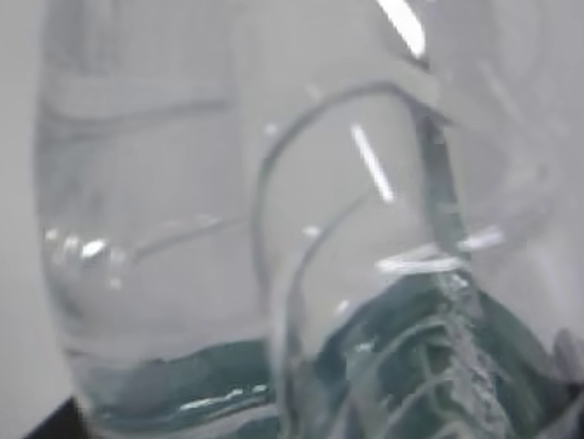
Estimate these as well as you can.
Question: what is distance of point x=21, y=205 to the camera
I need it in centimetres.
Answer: 28.3 cm

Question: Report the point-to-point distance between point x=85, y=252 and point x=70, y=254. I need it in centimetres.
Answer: 0.5 cm

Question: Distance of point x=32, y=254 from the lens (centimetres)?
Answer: 28.7 cm

